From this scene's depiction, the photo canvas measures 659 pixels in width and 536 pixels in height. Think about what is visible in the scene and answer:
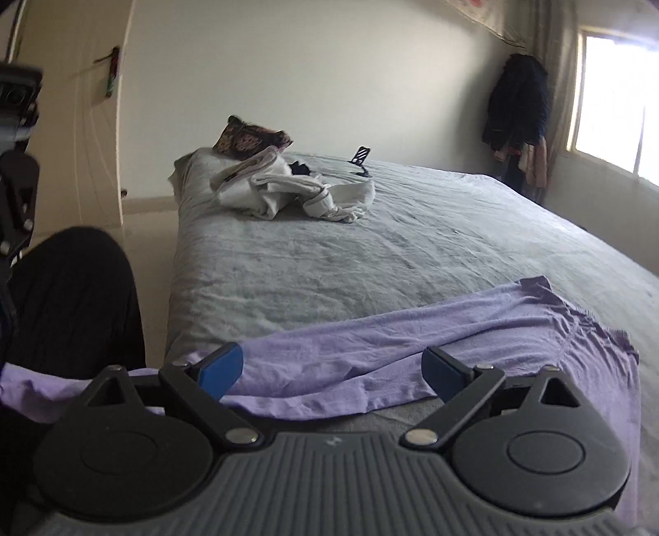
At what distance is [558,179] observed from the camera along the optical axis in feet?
6.716

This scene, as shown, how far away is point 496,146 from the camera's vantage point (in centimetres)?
223.3

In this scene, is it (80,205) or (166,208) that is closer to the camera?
(80,205)

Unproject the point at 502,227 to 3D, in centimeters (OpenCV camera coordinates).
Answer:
(49.2, -13.1, 77.8)

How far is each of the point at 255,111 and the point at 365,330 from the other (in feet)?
5.641

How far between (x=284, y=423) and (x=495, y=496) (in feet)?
0.608

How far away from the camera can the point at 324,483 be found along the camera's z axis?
42mm

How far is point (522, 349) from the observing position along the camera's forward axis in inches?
11.47

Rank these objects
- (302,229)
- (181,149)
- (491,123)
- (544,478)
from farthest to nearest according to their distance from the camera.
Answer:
(491,123) → (181,149) → (302,229) → (544,478)

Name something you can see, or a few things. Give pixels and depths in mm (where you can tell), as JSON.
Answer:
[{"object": "purple pants", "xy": [412, 330], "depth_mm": 312}, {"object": "purple strip", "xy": [24, 388]}]

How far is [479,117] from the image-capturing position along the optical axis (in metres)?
2.228

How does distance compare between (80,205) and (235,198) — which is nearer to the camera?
(235,198)

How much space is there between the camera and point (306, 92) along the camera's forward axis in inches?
65.10

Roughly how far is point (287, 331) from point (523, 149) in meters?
2.705

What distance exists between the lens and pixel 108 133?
1103mm

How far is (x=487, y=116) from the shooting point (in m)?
2.239

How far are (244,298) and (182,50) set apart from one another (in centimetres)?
173.2

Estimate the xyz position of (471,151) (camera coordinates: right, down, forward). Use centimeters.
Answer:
(125.0, -109.2, 238.1)
